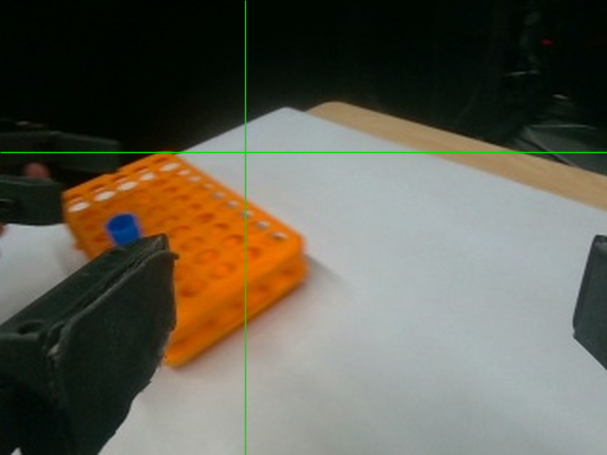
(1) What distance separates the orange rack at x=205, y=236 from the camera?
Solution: 32.2 centimetres
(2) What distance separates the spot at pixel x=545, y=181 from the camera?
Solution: 42.9 centimetres
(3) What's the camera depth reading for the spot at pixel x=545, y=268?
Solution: 30.5 centimetres
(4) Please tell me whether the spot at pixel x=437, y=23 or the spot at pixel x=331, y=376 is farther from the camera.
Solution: the spot at pixel x=437, y=23
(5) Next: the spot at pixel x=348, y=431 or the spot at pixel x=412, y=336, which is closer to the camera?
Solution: the spot at pixel x=348, y=431
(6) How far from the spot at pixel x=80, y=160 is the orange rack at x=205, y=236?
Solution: 10.2 centimetres
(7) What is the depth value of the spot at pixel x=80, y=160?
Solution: 30.4 centimetres
